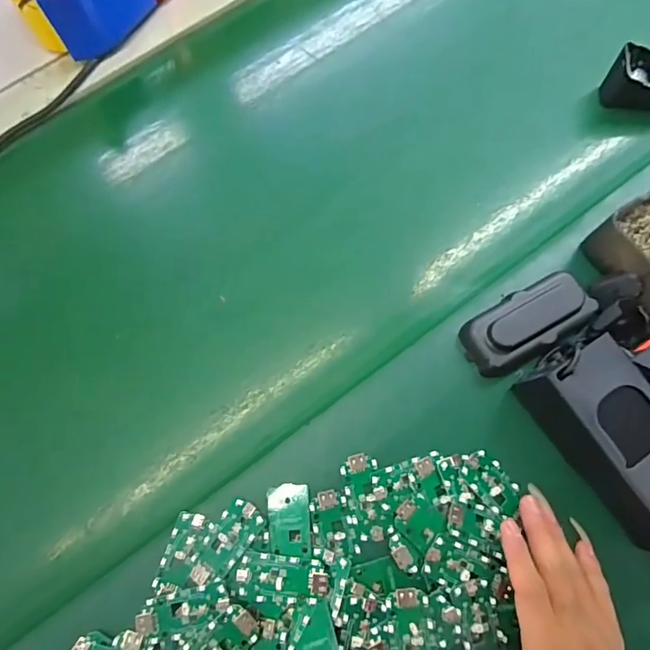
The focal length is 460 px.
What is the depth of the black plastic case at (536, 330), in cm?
37.3
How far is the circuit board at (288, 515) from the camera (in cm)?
34.7
